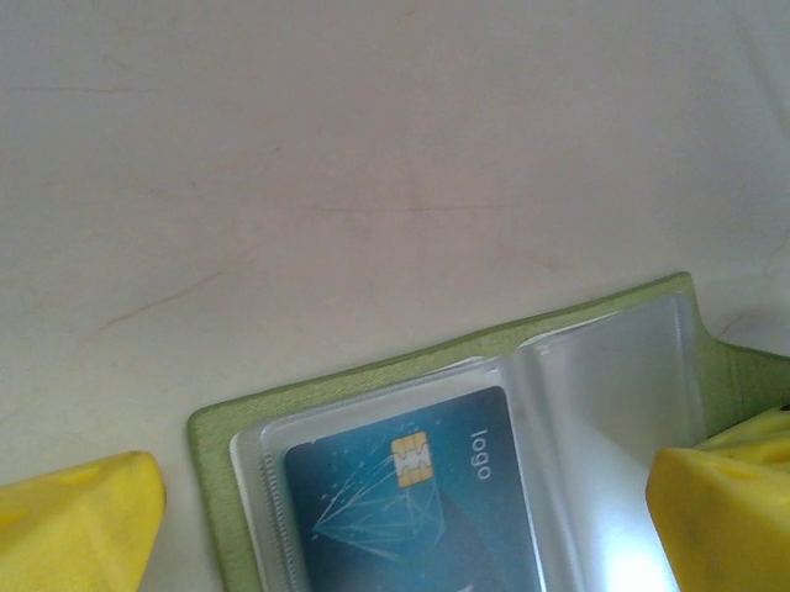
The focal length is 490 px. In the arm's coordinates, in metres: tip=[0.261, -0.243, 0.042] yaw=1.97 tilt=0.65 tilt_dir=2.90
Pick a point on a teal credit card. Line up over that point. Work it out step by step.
Teal credit card: at (410, 505)
Spot straight below the gripper: (363, 448)
Offset right in the picture ≈ 0.011 m
Offset up in the picture ≈ -0.015 m
Picture right, in the arm's axes = (cos(yaw), sin(yaw)) = (cos(1.97), sin(1.97)) = (-0.389, 0.921)
Picture up, in the arm's axes = (-sin(yaw), cos(yaw)) = (-0.921, -0.389)
Move = offset right × picture right + offset up × picture up = 0.011 × (-0.389, 0.921) + (-0.015) × (-0.921, -0.389) = (0.010, 0.016) m
Target = tip + move = (0.261, -0.243) + (0.010, 0.016) = (0.271, -0.227) m
Length of the move = √(0.010² + 0.016²) = 0.019 m
Lined up before moving (within 0.02 m)? 0.019 < 0.02, so yes
